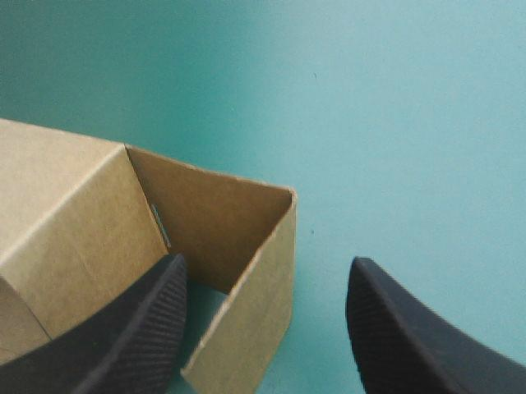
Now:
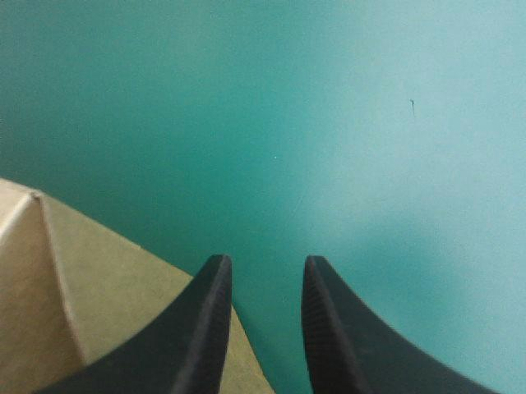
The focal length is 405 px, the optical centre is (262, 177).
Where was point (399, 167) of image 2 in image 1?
[311, 109]
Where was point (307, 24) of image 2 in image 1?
[249, 32]
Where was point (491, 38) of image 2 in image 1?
[356, 40]
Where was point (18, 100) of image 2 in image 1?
[18, 81]
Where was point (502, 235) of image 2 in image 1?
[371, 140]
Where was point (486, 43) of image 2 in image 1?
[353, 42]
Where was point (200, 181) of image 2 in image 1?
[177, 127]
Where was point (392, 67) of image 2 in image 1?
[303, 55]
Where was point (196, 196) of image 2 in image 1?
[174, 137]
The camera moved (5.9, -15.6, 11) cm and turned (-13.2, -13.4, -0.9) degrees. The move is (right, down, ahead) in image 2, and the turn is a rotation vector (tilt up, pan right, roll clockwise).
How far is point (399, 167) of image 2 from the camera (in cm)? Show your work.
Same point in image 1: (311, 109)
Lens distortion: small
Without the rotation = (311, 109) rotated by (13.2, 13.4, 0.9) degrees = (422, 1)
Disparity in y = 1 - 167 = -166 px
Pixels from centre = 1 - 177 = -176 px
Depth = (focal length * move down - pixels from centre * move ahead) / disparity = (405 * (-15.6) - (-176) * 11) / (-166) = (-6318 - (-1936)) / (-166) = -4382 / (-166) = 26.4 cm
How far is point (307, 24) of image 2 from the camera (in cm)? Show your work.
Same point in image 1: (249, 32)
Lens distortion: small
Without the rotation = (249, 32) rotated by (13.2, 13.4, 0.9) degrees = (353, -90)
Disparity in y = -90 - 24 = -114 px
Pixels from centre = -90 - 177 = -267 px
Depth = (focal length * move down - pixels from centre * move ahead) / disparity = (405 * (-15.6) - (-267) * 11) / (-114) = (-6318 - (-2937)) / (-114) = -3381 / (-114) = 29.7 cm
